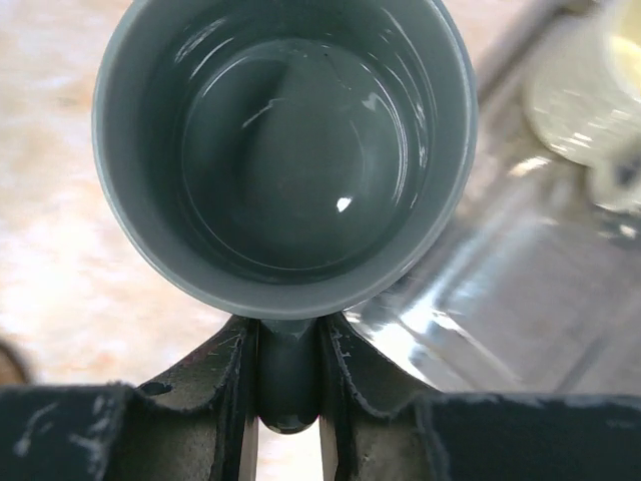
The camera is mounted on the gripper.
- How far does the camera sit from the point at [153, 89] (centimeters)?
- 11 centimeters.
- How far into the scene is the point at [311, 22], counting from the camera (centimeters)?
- Around 12 centimeters.
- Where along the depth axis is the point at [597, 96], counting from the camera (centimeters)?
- Close to 26 centimeters.
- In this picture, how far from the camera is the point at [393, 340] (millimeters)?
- Somewhere near 317 millimeters.
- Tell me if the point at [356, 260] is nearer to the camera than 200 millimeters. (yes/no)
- yes
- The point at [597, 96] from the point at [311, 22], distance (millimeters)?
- I'd say 215 millimeters.
